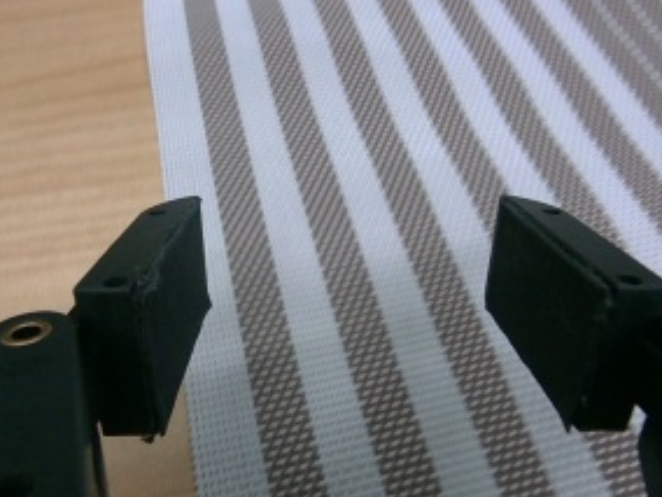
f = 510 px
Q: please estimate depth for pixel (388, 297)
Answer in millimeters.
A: 138
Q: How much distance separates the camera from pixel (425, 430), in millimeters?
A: 120
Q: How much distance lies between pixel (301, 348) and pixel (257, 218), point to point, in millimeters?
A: 43
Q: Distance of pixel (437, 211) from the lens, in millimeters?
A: 154
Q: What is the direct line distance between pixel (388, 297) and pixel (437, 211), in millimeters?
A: 33
